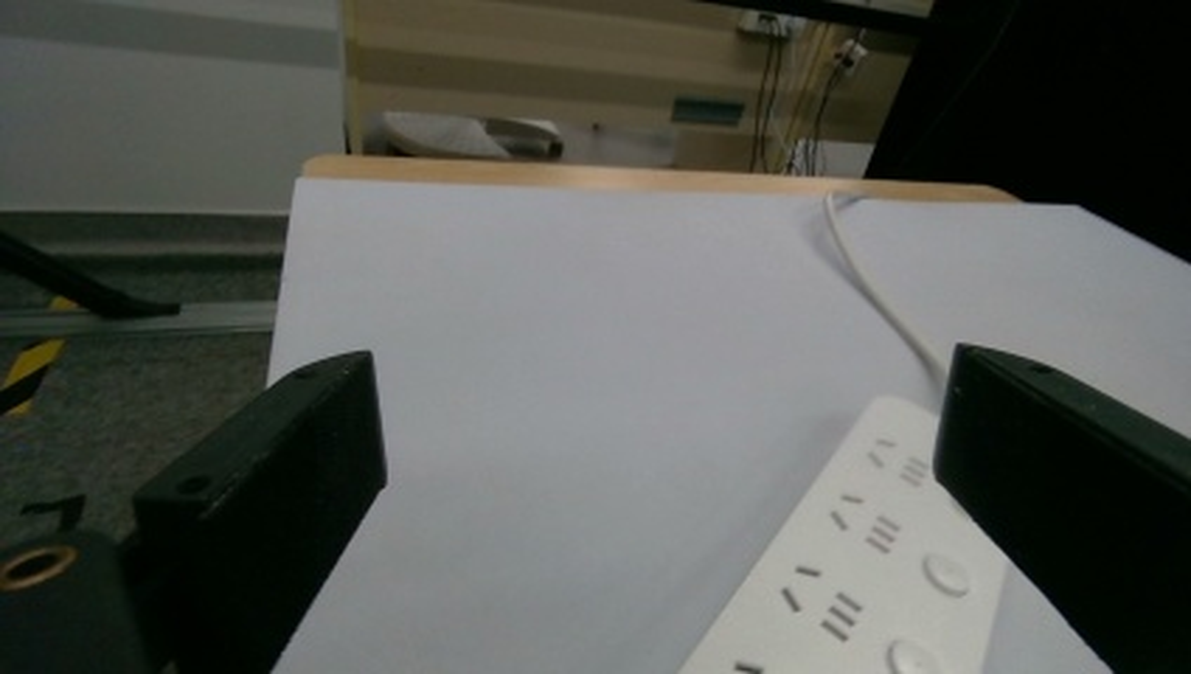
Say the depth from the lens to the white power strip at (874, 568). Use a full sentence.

The distance between the lens and the white power strip at (874, 568) is 20.1 cm.

